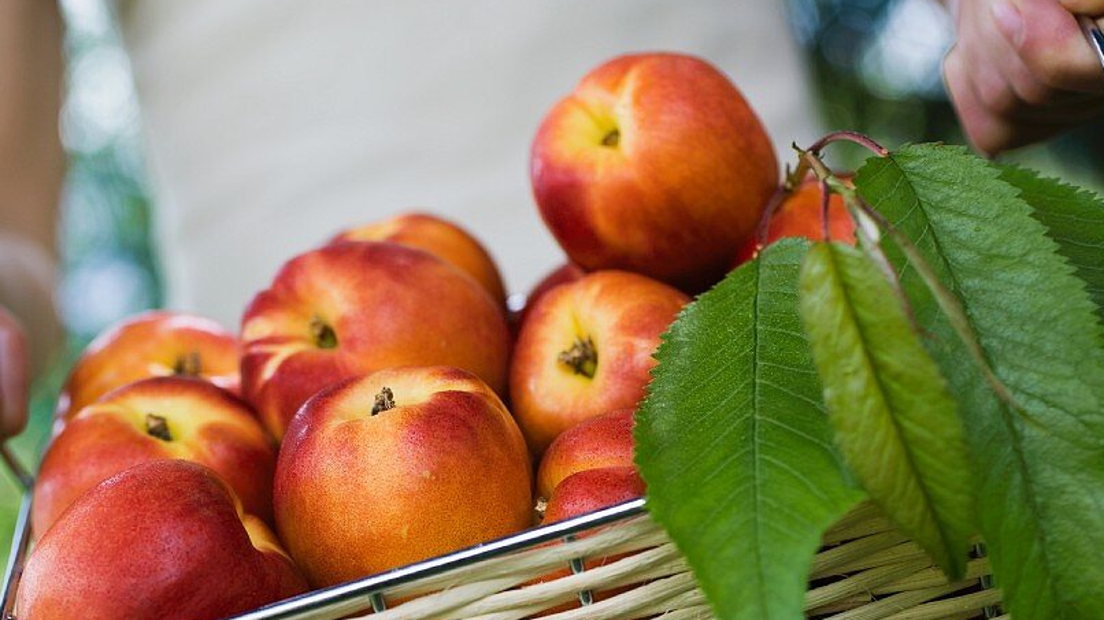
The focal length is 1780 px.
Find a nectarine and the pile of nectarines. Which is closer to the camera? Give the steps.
Nectarine: at (145, 565), depth ≈ 47.2 cm
Pile of nectarines: at (399, 379), depth ≈ 52.8 cm
Comparison: 47.2 < 52.8
Closer: nectarine
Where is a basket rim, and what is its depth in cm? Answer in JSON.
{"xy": [249, 617], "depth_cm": 42.1}
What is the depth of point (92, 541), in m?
0.477
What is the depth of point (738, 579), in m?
0.401
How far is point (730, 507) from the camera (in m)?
0.409
